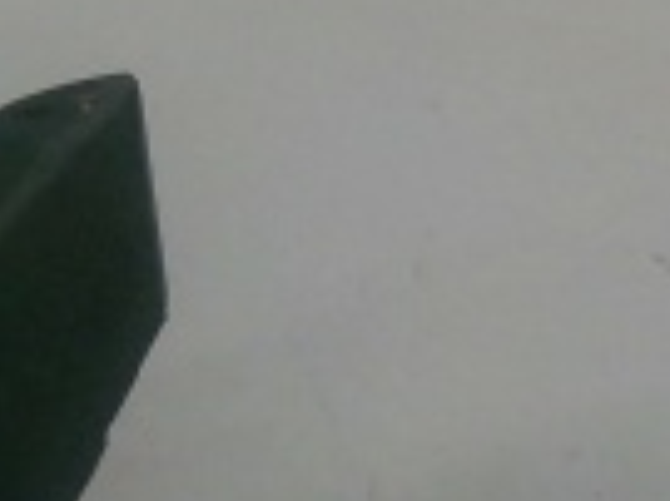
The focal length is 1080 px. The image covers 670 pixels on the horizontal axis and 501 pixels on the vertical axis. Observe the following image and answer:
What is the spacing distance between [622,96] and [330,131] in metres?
0.060

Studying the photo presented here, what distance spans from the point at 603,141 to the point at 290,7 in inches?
2.79

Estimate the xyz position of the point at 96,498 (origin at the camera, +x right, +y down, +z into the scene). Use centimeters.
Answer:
(-3.0, 3.2, 14.4)

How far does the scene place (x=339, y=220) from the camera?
180mm

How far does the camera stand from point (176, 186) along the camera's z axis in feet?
0.601

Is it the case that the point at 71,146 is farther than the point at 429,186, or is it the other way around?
the point at 429,186

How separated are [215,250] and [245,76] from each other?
0.152 feet

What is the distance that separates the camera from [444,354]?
0.529 ft

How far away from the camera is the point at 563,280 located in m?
0.173

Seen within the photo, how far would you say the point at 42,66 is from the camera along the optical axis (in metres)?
0.205

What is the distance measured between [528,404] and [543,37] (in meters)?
0.095

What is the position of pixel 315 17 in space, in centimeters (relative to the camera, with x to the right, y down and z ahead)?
(-0.3, -4.8, 22.2)

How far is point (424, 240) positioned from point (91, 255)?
91mm

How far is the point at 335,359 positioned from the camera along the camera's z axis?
160 mm

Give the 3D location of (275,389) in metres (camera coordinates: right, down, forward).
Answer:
(-0.008, 0.020, 0.156)

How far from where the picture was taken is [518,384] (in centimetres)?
15.8

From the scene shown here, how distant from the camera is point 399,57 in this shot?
0.213 m

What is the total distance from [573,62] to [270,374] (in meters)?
0.099

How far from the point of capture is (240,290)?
0.168 metres
